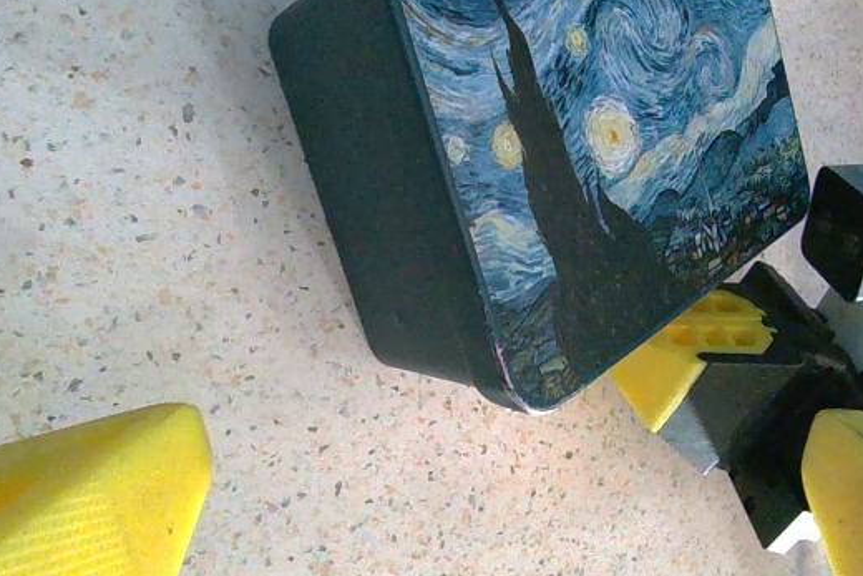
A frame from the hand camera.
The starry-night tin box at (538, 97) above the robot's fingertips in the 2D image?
Yes.
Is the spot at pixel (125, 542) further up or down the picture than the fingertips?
Down.
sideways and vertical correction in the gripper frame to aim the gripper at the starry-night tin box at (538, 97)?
0.8 cm right / 2.0 cm up.
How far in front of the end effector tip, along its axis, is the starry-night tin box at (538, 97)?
Approx. 9.7 cm.
